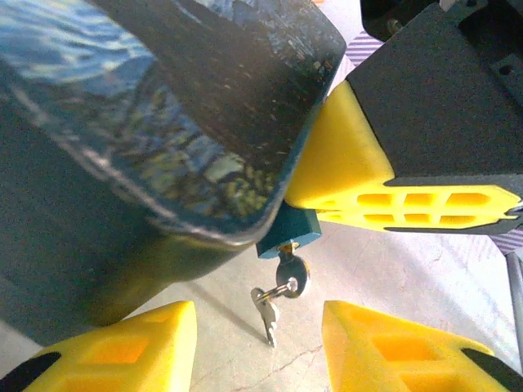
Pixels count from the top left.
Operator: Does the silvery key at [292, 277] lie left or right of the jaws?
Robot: Should be right.
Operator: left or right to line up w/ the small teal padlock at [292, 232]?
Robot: Right, judging by the image.
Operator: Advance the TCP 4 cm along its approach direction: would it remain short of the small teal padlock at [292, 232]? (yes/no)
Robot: no
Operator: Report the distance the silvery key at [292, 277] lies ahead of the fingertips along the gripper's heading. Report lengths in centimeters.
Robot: Around 1.2 cm to go.
